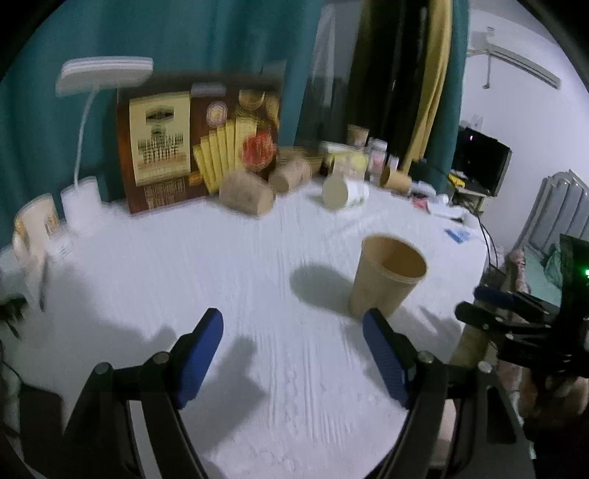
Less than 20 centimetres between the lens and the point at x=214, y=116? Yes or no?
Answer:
No.
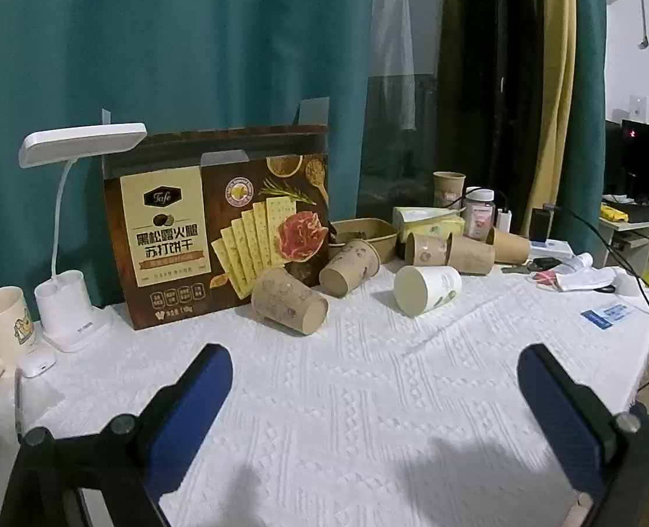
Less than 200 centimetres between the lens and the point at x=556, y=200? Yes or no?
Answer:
Yes.
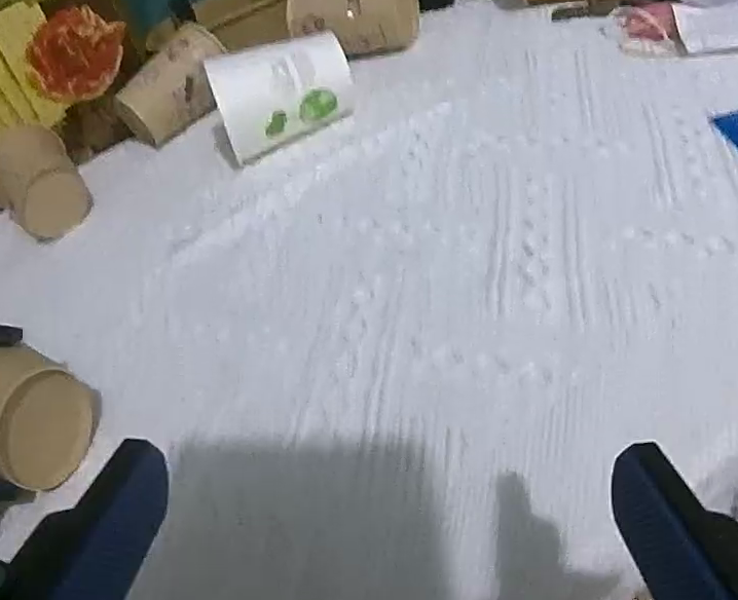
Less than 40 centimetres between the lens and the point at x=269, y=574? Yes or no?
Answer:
Yes.
